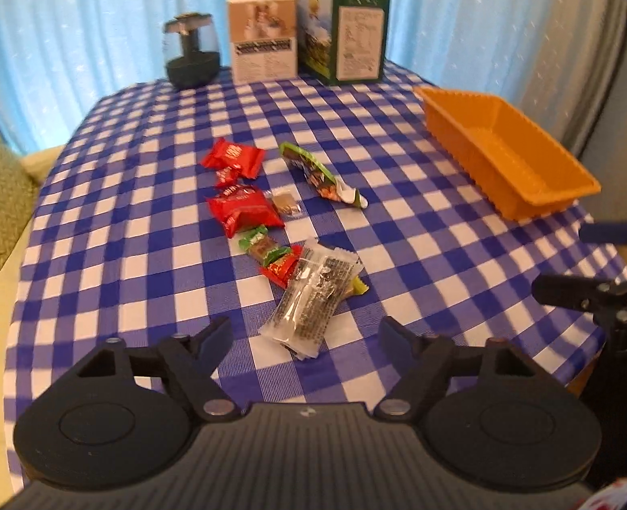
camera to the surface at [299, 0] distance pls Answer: The surface at [299, 0] sits about 18.2 inches away.
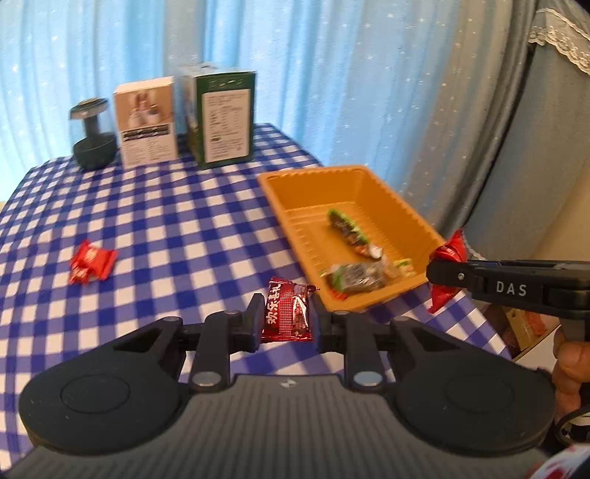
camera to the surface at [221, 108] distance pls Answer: The surface at [221, 108] sits about 19.3 inches away.
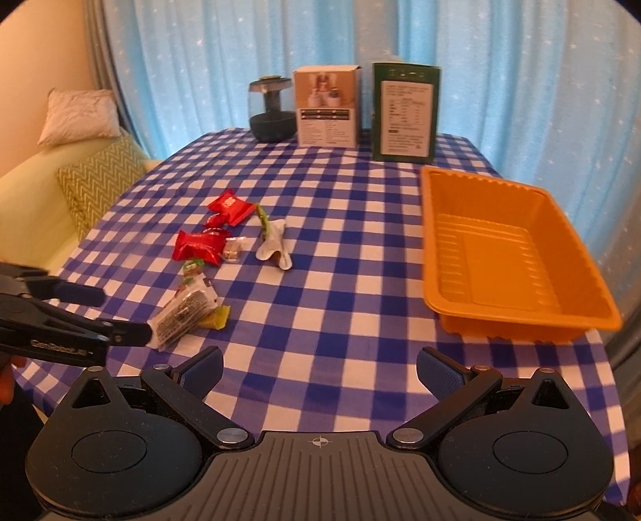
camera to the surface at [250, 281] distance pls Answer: The surface at [250, 281] sits about 13.4 inches away.
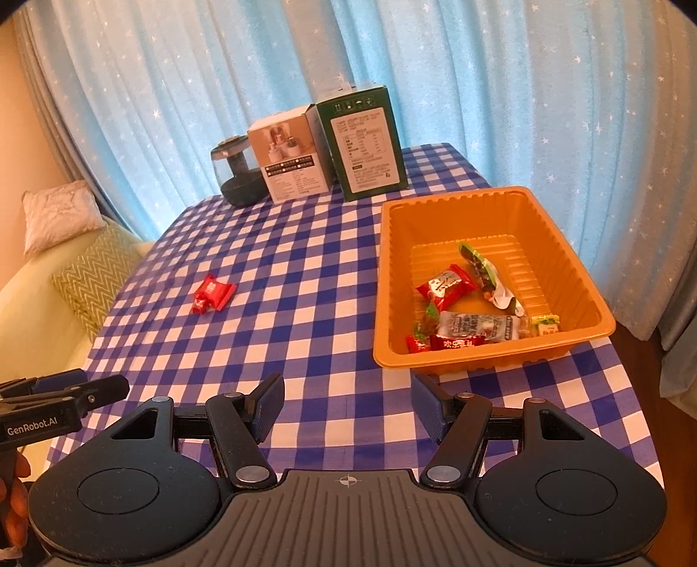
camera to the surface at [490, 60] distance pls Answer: The surface at [490, 60] sits about 23.3 inches away.
